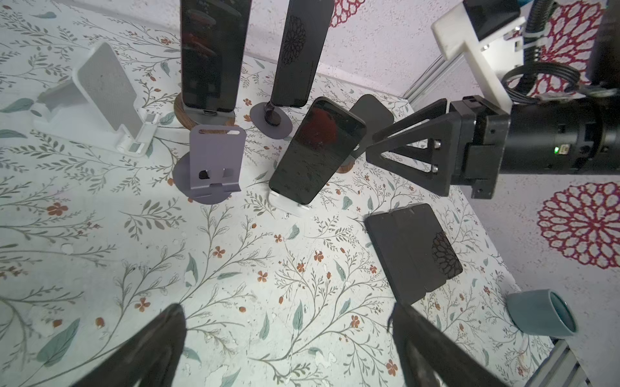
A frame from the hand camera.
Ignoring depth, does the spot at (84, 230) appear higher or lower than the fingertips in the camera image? higher
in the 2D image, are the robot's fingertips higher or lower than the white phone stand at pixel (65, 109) lower
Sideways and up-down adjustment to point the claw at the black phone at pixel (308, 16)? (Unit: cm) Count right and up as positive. (2.9, 15.6)
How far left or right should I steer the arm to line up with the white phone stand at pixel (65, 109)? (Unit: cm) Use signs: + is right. -24.7
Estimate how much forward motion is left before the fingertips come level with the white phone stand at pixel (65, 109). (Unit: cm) 19.5
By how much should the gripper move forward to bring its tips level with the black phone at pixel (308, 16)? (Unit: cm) 30.7
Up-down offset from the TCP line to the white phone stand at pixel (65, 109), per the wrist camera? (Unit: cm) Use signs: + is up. 5.7
